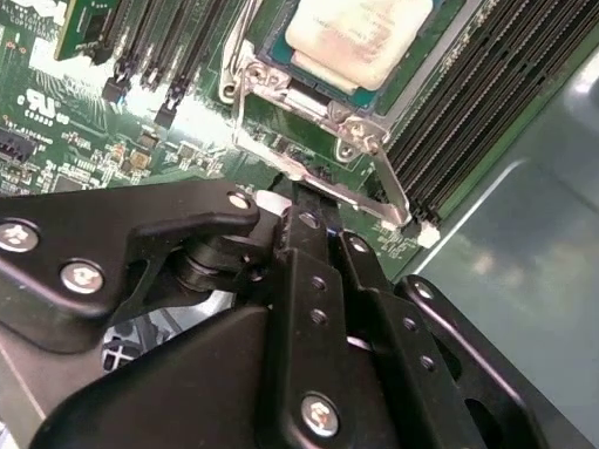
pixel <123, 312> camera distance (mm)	90
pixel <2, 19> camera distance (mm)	160
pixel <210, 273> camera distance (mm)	107
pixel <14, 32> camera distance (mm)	163
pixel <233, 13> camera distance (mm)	166
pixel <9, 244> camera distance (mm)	65
